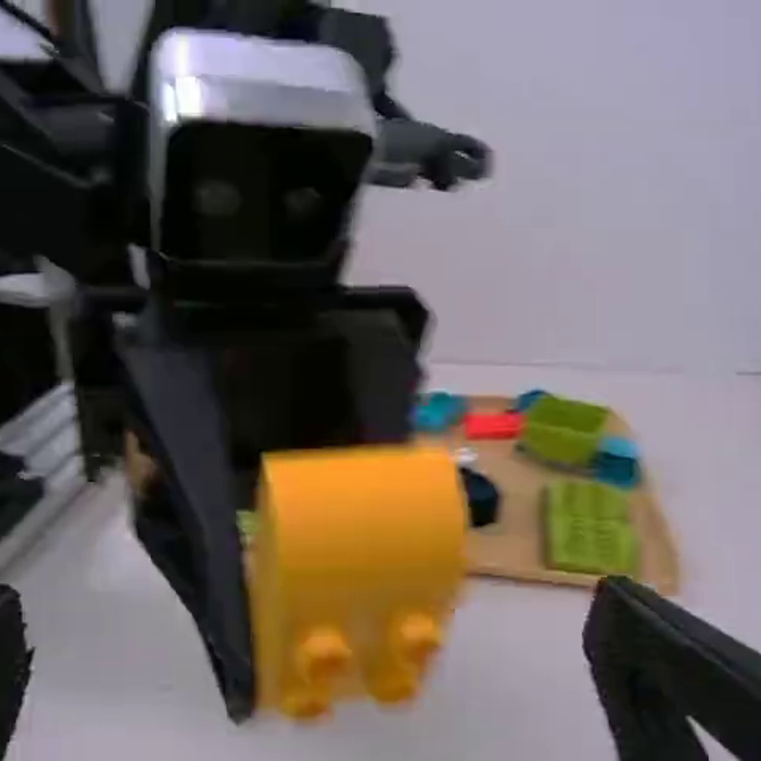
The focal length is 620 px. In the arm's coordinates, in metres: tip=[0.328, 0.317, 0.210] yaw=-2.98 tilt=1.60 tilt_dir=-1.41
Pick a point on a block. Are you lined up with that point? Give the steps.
Block: pixel (362, 549)
Where the gripper would land, going straight down: (309, 615)
Offset right in the image ≈ 0.009 m
Offset up in the image ≈ 0.004 m
Image right, in the arm's axes = (cos(yaw), sin(yaw)) = (cos(-2.98), sin(-2.98)) = (-0.987, -0.161)
Image up, in the arm's axes = (-sin(yaw), cos(yaw)) = (0.161, -0.987)
Move = offset right × image right + offset up × image up = 0.009 × (-0.987, -0.161) + 0.004 × (0.161, -0.987) = (-0.008, -0.005) m
Target = tip + move = (0.328, 0.317) + (-0.008, -0.005) = (0.320, 0.312) m
Distance to move = √((-0.008)² + (-0.005)²) = 0.009 m
Lined up (within 0.02 m)? 0.009 < 0.02, so yes
